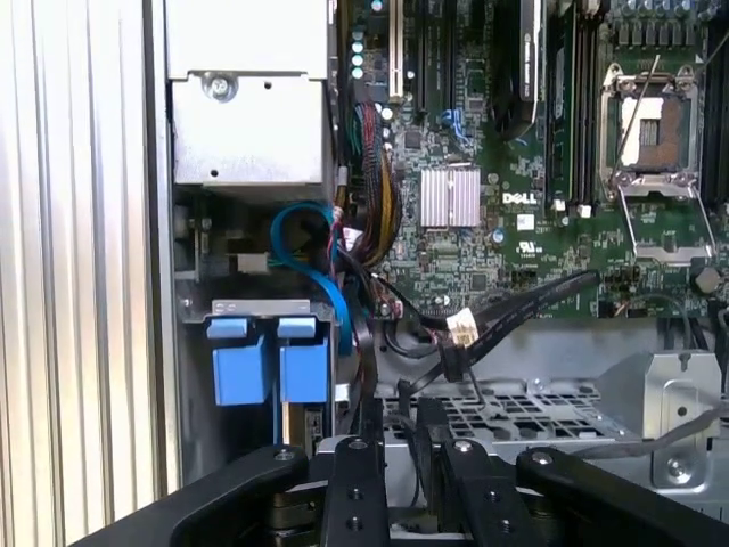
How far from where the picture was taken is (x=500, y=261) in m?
0.342

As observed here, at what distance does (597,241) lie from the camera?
34.4cm

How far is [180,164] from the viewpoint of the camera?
18.7cm

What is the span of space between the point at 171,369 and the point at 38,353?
236 mm

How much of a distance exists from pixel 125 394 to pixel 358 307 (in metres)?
0.227

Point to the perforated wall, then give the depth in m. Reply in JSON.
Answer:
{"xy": [500, 411], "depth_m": 0.321}

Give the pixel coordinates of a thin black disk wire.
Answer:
[448, 362]

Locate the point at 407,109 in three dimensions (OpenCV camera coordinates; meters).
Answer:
(0.031, -0.123, 0.329)

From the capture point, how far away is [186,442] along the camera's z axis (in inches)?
8.43

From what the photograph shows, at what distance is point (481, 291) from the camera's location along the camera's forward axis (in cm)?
34.3

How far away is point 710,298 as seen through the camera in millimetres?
350

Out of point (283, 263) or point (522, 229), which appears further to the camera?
point (522, 229)

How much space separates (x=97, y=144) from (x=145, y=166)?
0.129 ft

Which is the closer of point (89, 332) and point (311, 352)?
point (311, 352)

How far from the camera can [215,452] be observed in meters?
0.259

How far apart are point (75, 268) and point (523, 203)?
1.139ft

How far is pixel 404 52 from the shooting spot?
0.322 meters

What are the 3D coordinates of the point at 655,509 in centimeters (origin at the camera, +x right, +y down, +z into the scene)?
(5.5, 4.4, 8.5)
